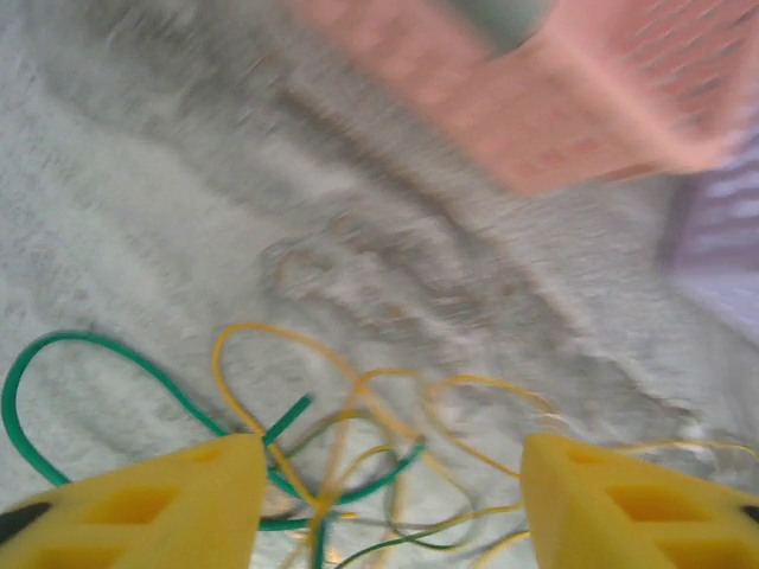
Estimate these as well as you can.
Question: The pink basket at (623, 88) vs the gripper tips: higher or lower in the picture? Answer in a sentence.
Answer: In the picture, the pink basket at (623, 88) appears higher than the gripper tips.

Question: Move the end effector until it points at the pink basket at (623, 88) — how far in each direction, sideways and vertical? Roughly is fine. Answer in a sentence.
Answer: Go 6 centimetres right and 7 centimetres up.

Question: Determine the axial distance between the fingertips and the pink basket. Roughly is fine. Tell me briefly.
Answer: Approx. 5 centimetres.

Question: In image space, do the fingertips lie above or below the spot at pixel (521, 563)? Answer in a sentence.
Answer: The fingertips appear above the spot at pixel (521, 563) in the photo.

